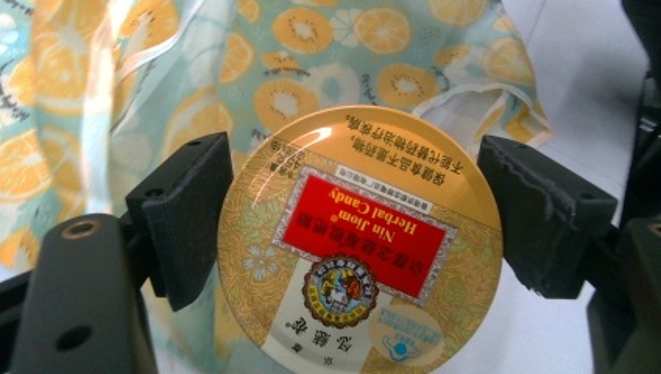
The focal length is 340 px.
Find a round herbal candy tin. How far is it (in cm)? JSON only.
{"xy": [360, 237], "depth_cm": 7.5}
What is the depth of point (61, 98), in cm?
22.1
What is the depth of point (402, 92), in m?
0.257
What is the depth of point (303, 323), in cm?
7.5
